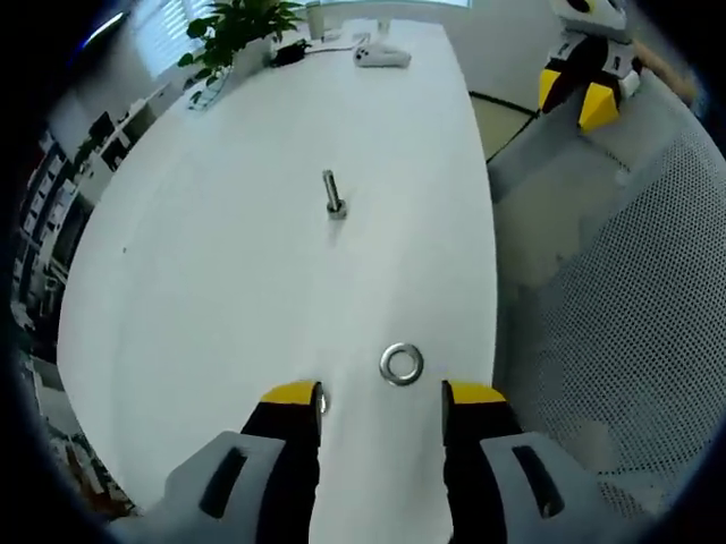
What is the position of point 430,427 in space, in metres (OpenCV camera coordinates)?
(0.045, 0.127, 0.170)

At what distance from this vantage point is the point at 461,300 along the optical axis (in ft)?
0.687

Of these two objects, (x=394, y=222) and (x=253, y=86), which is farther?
(x=253, y=86)

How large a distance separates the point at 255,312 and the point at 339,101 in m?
0.380

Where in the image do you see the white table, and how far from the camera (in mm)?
[204, 295], 220 mm

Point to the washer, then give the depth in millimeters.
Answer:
(401, 364), 191 millimeters

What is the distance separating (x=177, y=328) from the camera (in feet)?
0.676

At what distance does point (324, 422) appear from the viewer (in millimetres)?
174

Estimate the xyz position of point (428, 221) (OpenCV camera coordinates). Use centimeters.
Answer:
(5.3, -5.7, 24.1)

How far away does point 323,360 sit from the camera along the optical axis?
19.4 centimetres

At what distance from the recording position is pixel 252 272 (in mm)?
227

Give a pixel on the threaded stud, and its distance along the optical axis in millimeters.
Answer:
(332,194), 214 millimeters

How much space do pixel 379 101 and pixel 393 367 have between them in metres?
0.412

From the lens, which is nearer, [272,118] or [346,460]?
[346,460]

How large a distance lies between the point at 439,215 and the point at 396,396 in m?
0.181

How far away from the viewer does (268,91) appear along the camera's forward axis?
40.5 cm

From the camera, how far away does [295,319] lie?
20.8 centimetres

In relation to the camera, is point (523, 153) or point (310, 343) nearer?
point (310, 343)

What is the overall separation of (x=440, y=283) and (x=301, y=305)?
0.426ft

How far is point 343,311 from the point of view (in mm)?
210
